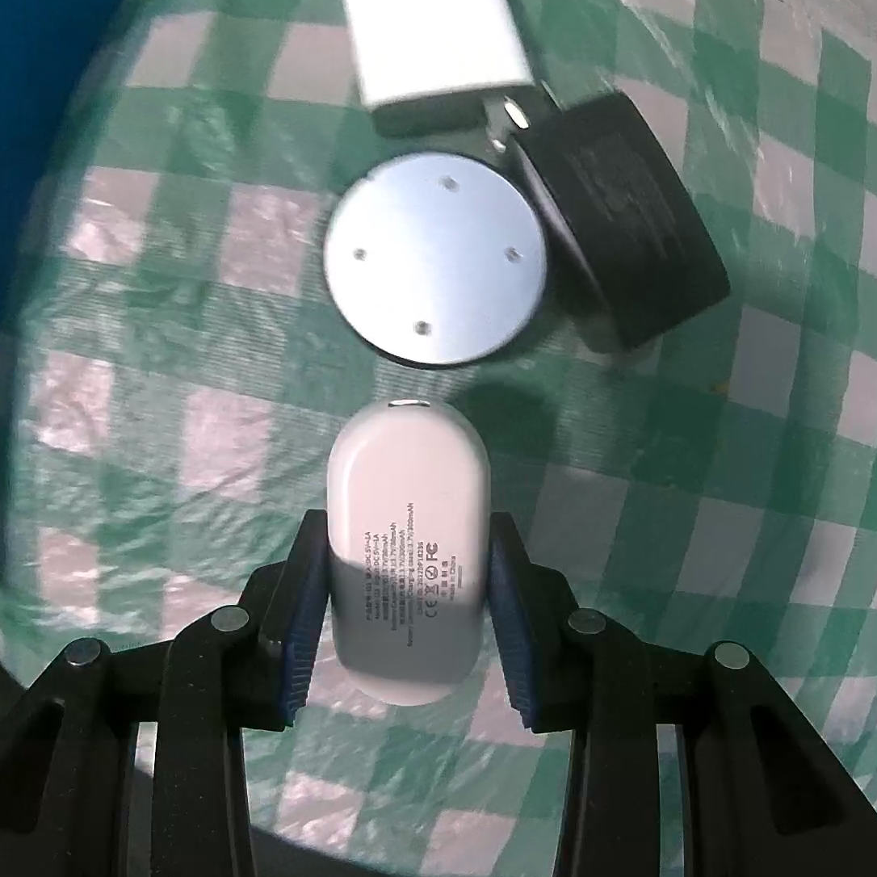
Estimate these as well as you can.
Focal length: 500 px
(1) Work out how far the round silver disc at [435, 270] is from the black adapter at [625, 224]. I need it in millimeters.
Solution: 50 millimeters
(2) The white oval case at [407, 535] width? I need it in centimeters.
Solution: 3.5 centimeters
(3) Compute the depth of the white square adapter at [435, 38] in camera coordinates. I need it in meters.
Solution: 0.119 meters
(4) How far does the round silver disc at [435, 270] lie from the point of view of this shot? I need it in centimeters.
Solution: 12.1 centimeters
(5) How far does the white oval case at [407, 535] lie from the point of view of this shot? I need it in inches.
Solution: 4.0 inches
